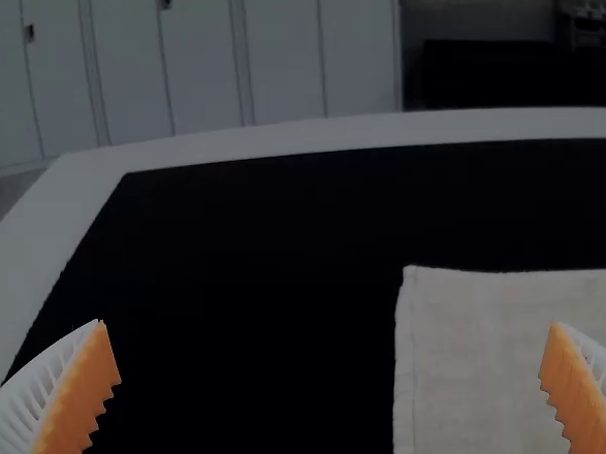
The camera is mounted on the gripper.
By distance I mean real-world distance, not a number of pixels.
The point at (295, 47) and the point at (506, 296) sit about 3.2 m from each other.
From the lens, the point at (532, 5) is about 3.7 m away.
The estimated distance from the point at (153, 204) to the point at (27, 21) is 3.3 m.
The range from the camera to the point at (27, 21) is 3.2 m.
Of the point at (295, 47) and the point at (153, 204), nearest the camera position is the point at (153, 204).
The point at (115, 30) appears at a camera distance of 3.3 m.
